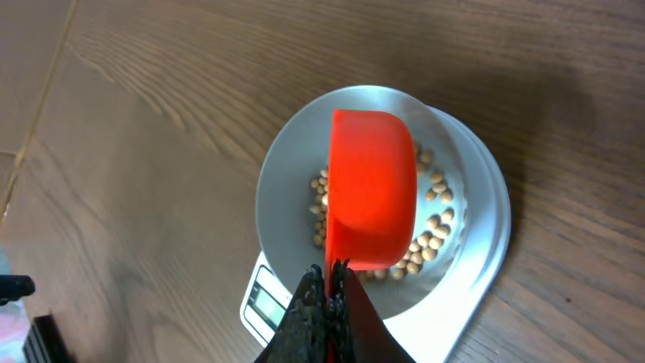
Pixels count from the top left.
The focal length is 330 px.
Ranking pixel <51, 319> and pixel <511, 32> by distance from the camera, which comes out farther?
pixel <51, 319>
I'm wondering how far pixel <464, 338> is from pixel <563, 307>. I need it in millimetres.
58
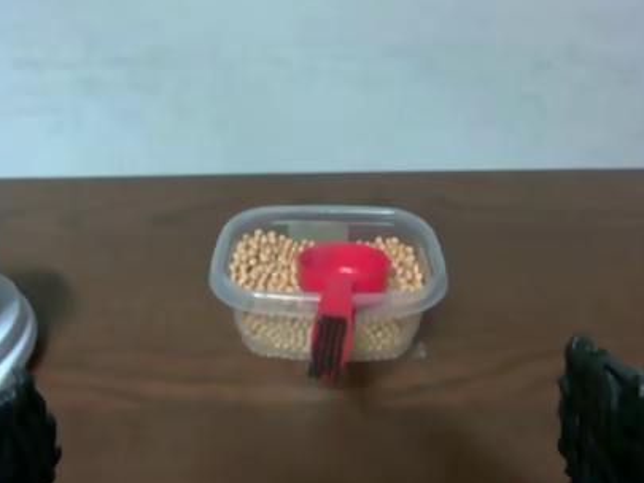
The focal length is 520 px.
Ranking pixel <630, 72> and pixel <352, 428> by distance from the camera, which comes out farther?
pixel <630, 72>
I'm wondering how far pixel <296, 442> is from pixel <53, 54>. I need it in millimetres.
483
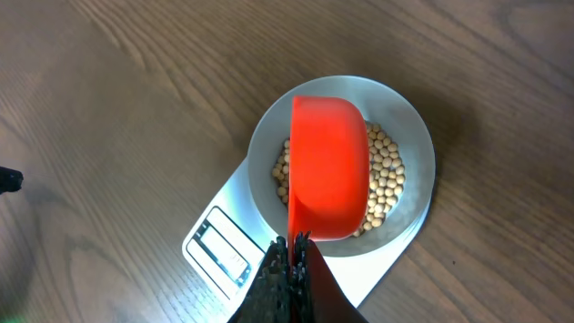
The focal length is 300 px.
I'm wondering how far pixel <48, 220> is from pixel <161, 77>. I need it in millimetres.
225
